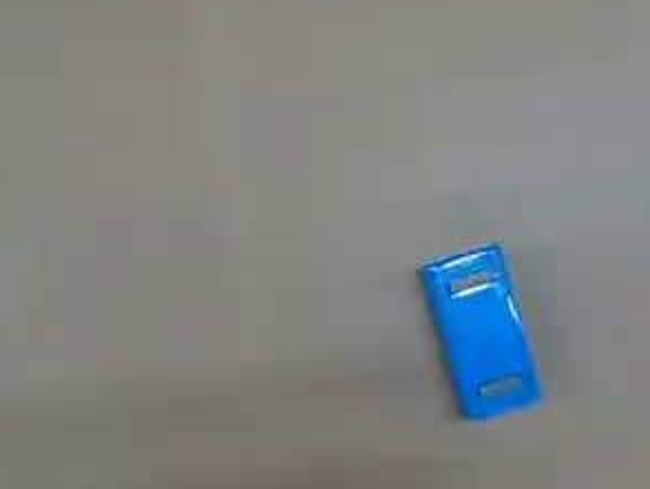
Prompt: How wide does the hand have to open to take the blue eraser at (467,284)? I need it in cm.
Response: 5.5 cm

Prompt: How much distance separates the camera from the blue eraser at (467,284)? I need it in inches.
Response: 22.1 in

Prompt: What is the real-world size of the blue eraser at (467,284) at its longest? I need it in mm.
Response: 106 mm

